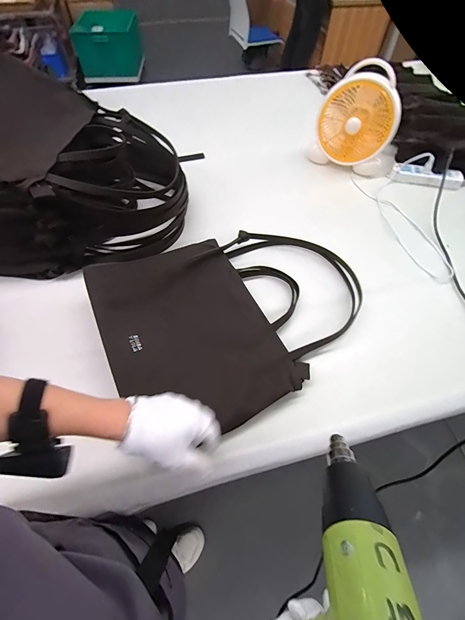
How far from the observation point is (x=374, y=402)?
525 millimetres

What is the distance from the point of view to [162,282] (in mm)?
586

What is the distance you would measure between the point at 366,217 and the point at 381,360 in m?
0.390

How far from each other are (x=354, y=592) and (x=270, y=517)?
42.40 inches

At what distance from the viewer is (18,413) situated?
0.289m

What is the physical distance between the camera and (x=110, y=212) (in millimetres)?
591

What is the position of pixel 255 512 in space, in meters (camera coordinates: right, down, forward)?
(0.094, 0.820, 1.169)

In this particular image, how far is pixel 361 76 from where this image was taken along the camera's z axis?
2.341 feet

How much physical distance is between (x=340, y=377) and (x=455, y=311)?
297 mm

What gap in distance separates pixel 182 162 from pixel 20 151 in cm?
41.8

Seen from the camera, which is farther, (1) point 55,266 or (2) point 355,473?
(1) point 55,266

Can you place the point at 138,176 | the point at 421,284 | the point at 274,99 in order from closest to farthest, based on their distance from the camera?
the point at 421,284 → the point at 138,176 → the point at 274,99

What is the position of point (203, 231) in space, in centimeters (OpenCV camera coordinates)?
(-7.2, -19.7, 72.5)

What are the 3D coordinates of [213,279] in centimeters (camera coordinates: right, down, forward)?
(-4.0, -6.5, 61.4)

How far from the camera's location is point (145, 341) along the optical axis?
515 mm

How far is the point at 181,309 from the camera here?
570mm

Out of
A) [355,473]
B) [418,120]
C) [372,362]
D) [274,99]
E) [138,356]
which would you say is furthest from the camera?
[274,99]

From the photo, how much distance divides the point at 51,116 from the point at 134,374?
0.546 metres

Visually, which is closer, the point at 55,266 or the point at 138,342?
the point at 138,342

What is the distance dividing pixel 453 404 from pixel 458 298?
232 mm

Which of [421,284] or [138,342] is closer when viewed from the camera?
[138,342]

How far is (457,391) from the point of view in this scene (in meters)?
0.522

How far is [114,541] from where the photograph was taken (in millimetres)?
379
